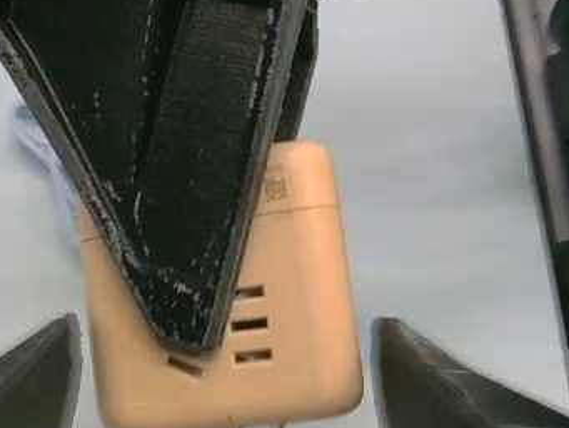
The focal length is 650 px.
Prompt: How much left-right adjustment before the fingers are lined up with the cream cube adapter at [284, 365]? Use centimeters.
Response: right 1.2

